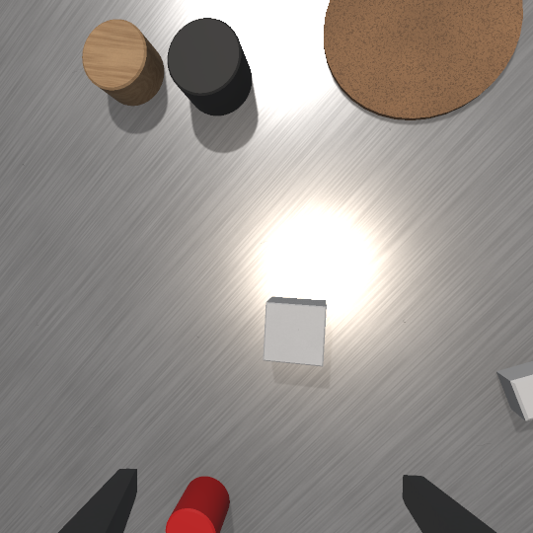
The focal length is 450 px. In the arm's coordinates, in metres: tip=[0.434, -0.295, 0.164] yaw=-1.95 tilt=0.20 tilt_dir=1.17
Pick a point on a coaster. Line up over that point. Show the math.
Coaster: at (418, 51)
Where the gripper would land: (296, 363)
Offset right in the image ≈ 0.057 m
Offset up in the image ≈ 0.160 m
Image right, in the arm's axes = (cos(yaw), sin(yaw)) = (cos(-1.95), sin(-1.95)) = (-0.370, -0.929)
Image up, in the arm's axes = (-sin(yaw), cos(yaw)) = (0.929, -0.370)
Move = offset right × image right + offset up × image up = 0.057 × (-0.370, -0.929) + 0.160 × (0.929, -0.370) = (0.128, -0.112) m
New position = tip + move = (0.434, -0.295) + (0.128, -0.112) = (0.562, -0.407) m
Length of the move = √(0.128² + (-0.112)²) = 0.170 m
Lined up before the move (within 0.02 m)? 0.170 ≥ 0.02, so no
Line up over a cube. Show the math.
Cube: at (294, 331)
Where the gripper would land: (296, 363)
Offset right in the image ≈ -0.001 m
Offset up in the image ≈ 0.017 m
Image right, in the arm's axes = (cos(yaw), sin(yaw)) = (cos(-1.95), sin(-1.95)) = (-0.370, -0.929)
Image up, in the arm's axes = (-sin(yaw), cos(yaw)) = (0.929, -0.370)
Move = offset right × image right + offset up × image up = -0.001 × (-0.370, -0.929) + 0.017 × (0.929, -0.370) = (0.016, -0.005) m
New position = tip + move = (0.434, -0.295) + (0.016, -0.005) = (0.450, -0.300) m
Length of the move = √(0.016² + (-0.005)²) = 0.017 m
Lined up before the move (within 0.02 m)? 0.017 < 0.02, so yes
